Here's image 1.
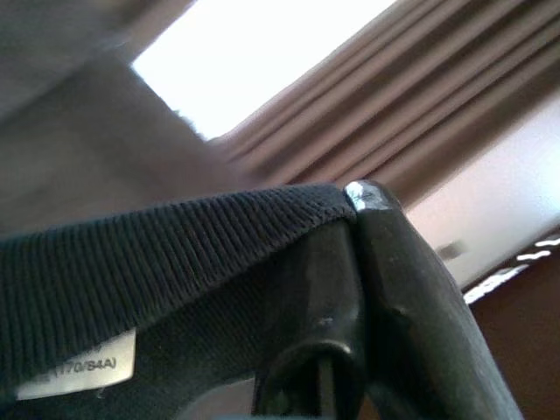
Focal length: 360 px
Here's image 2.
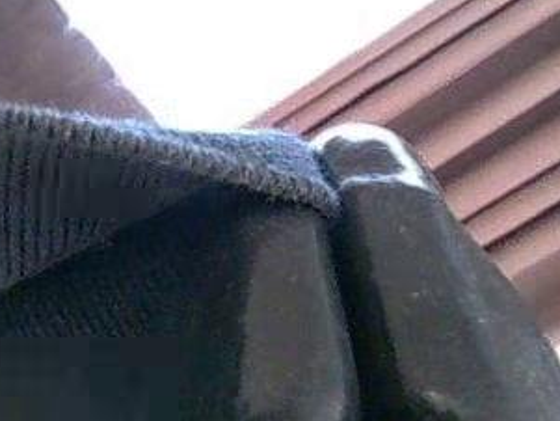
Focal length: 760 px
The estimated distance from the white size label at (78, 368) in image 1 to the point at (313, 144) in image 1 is 1.086 m.
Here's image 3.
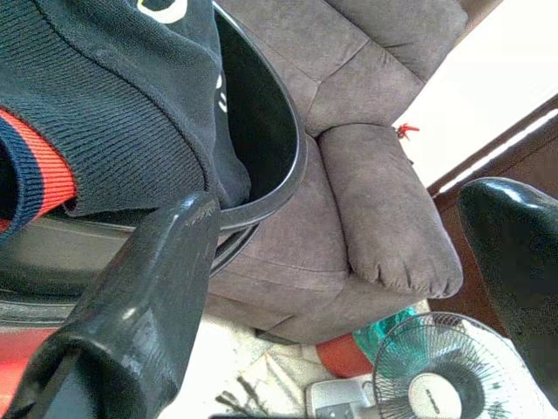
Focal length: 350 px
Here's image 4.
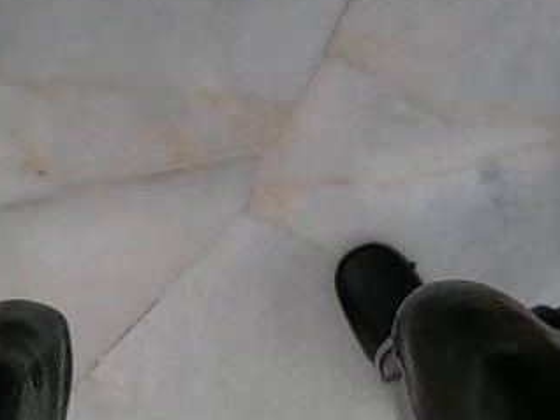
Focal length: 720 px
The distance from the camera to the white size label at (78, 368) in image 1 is 0.081 m.
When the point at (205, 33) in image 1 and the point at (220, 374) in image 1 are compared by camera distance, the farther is the point at (205, 33) in image 1.
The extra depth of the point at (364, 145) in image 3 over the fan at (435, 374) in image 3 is 0.226 m.
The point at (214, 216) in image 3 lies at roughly 0.096 m from the camera.
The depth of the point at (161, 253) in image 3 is 0.063 m.
